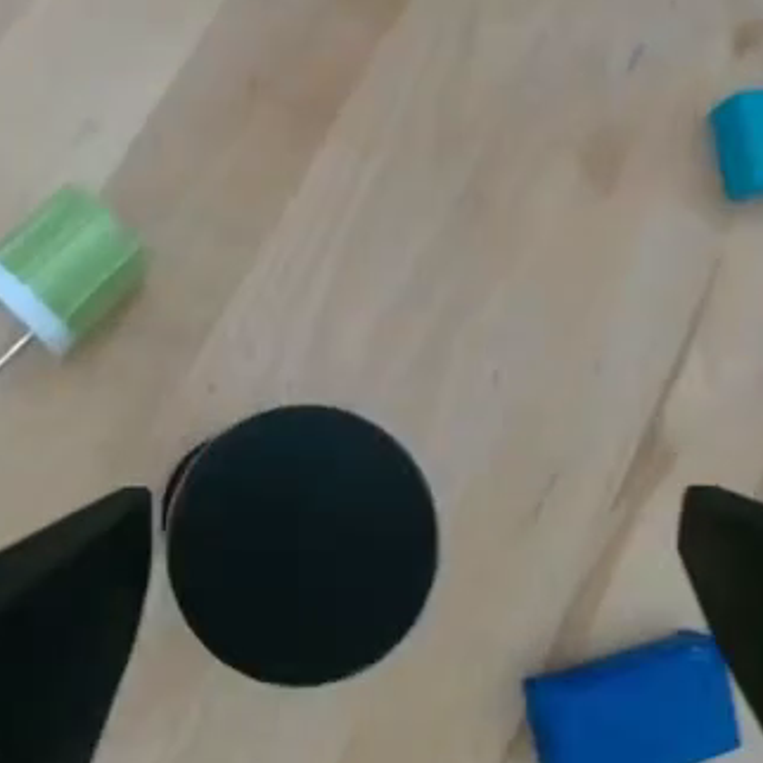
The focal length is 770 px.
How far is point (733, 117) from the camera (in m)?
0.261
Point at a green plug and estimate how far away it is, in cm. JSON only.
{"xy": [65, 276], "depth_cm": 18.6}
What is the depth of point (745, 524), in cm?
9.2
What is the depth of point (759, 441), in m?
0.262
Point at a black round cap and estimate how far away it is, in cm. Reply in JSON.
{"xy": [299, 543], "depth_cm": 12.1}
